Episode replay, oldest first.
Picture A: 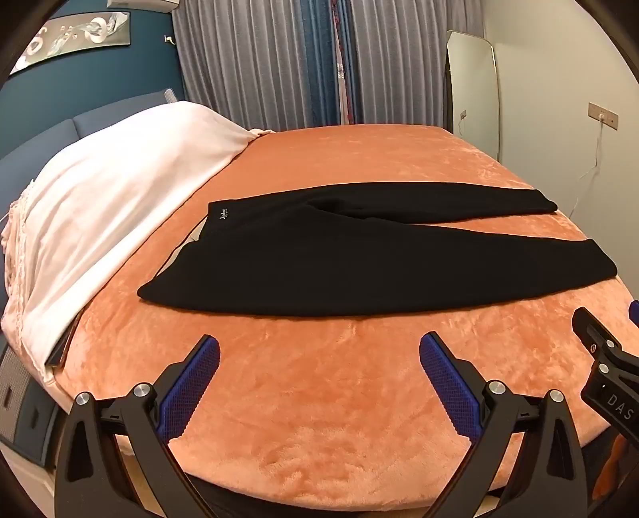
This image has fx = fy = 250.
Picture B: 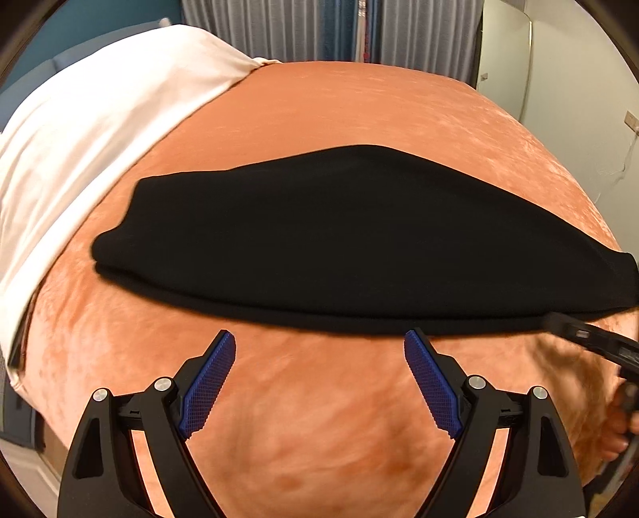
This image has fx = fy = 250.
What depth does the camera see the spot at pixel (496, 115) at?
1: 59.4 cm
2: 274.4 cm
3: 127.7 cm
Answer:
1
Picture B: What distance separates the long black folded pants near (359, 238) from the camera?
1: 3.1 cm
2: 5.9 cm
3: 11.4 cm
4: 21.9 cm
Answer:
4
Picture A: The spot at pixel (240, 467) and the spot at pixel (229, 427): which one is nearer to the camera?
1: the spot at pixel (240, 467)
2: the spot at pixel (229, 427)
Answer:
1
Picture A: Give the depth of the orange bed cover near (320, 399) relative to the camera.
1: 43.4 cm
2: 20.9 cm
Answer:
2
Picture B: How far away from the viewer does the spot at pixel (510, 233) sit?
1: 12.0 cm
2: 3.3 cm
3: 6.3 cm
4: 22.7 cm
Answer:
4
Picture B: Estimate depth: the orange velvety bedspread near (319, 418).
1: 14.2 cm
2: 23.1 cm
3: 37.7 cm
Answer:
1
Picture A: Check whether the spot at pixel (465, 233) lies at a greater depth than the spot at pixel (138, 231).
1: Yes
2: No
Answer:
2
